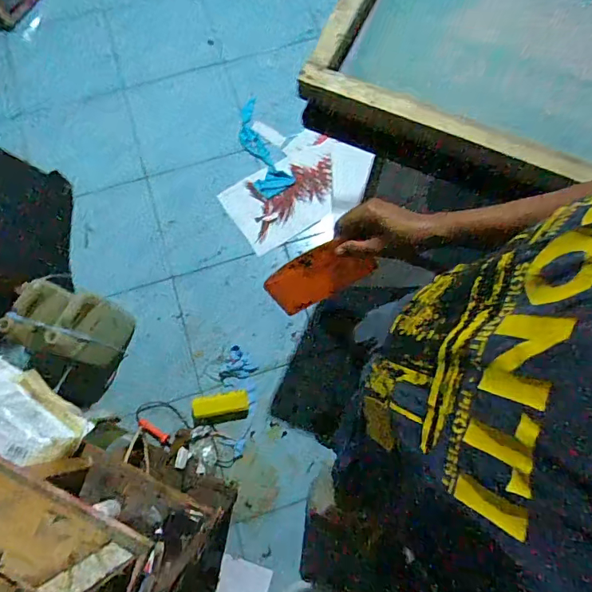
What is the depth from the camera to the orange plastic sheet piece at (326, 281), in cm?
59.4
